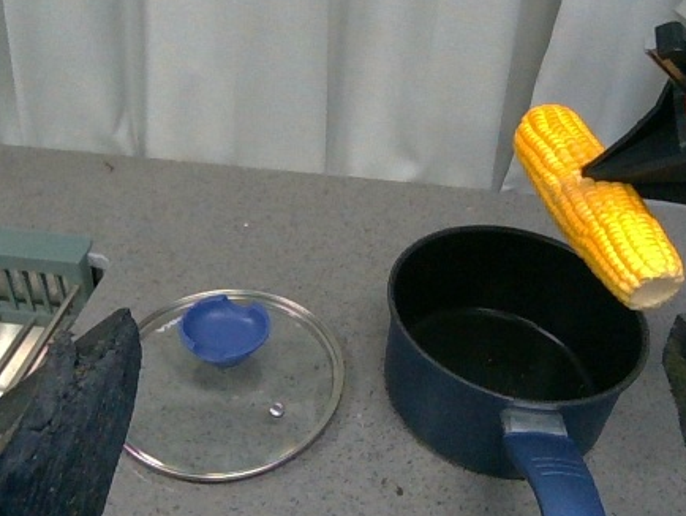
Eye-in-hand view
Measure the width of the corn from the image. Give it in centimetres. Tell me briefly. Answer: I'd put it at 4.2 cm.
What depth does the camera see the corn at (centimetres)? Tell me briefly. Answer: 33.9 cm from the camera.
